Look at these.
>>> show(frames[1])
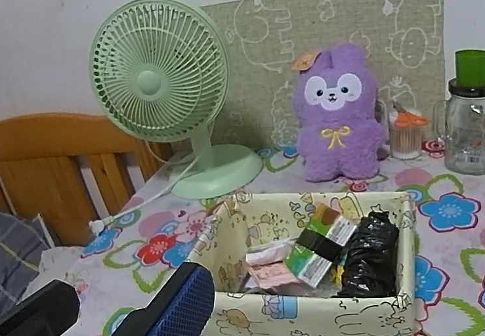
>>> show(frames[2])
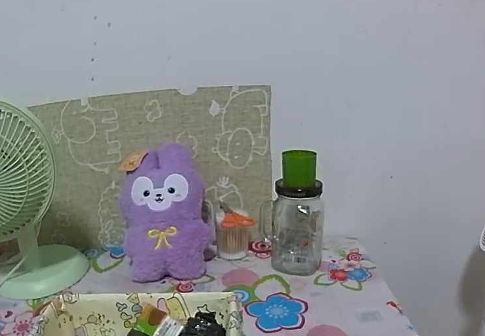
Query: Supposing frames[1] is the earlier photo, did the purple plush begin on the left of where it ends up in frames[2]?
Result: No.
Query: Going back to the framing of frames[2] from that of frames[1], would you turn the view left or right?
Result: Right.
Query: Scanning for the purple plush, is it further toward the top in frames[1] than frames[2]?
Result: Yes.
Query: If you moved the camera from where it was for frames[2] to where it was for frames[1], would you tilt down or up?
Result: Down.
